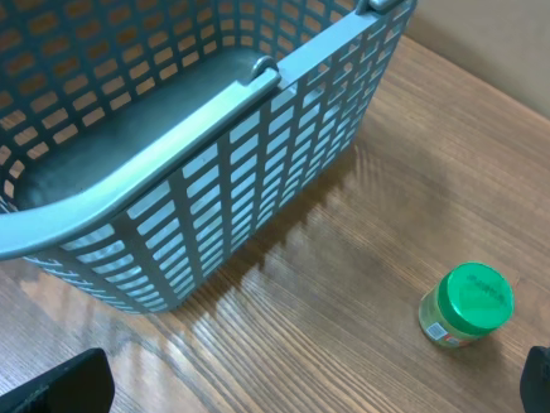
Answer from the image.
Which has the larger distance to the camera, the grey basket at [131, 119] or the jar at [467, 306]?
the grey basket
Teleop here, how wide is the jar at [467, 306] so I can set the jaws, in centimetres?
6.2 centimetres
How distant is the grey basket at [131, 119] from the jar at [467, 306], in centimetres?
44.5 centimetres
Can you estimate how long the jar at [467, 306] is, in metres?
0.097 metres
